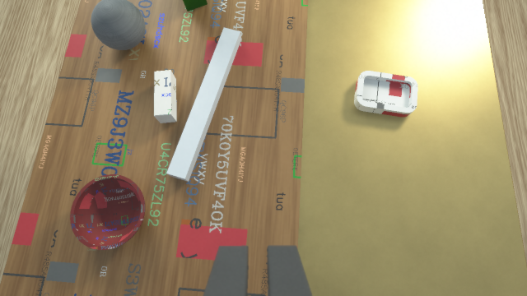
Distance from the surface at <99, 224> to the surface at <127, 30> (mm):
245 mm
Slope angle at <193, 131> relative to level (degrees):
0°
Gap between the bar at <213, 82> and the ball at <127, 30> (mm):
99 mm
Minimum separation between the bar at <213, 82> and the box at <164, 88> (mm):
19 mm
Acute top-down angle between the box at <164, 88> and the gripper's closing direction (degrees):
85°
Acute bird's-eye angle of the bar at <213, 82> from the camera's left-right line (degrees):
73°
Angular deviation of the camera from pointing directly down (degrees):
17°
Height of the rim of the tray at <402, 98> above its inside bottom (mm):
8 mm
